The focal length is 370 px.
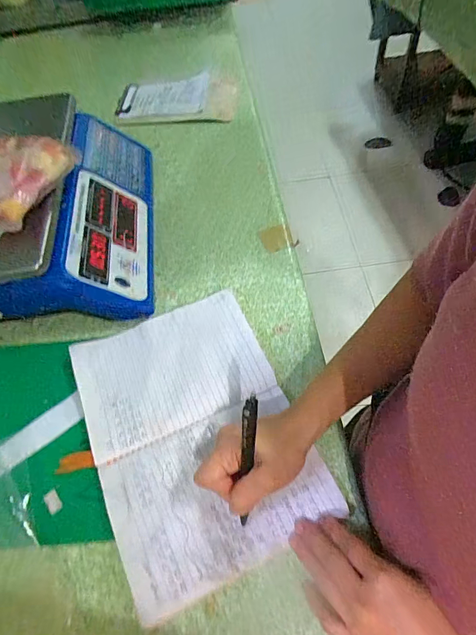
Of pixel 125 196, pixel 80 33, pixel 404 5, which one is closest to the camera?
pixel 125 196

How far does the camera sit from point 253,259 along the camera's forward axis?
20.15 inches

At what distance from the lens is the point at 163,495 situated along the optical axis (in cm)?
32.6

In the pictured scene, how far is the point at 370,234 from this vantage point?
1.85 meters

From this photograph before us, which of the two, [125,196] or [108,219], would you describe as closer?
[108,219]

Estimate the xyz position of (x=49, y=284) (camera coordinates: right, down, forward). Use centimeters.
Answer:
(-19.5, -3.2, 39.1)

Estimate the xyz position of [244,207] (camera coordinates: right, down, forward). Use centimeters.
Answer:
(1.0, -16.3, 57.1)

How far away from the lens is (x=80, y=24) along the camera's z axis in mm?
1097

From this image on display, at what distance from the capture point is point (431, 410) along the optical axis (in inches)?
9.32

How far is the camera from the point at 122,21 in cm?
105.4

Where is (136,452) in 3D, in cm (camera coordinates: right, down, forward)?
(-10.1, 13.6, 35.6)

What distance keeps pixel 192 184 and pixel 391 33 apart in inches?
76.94

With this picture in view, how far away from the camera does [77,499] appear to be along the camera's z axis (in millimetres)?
350

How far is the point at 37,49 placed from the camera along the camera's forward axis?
1.18m

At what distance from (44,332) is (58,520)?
0.23m

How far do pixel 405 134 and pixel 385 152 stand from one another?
13.3 cm

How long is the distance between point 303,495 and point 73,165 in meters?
0.42

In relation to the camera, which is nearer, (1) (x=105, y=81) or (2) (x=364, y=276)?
(1) (x=105, y=81)

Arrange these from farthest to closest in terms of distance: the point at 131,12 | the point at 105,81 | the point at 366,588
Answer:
the point at 105,81, the point at 131,12, the point at 366,588

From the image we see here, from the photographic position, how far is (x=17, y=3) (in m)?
1.02

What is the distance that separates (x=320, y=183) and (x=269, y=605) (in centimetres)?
186.6

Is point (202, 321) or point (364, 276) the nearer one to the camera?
point (202, 321)

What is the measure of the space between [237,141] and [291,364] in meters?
0.45
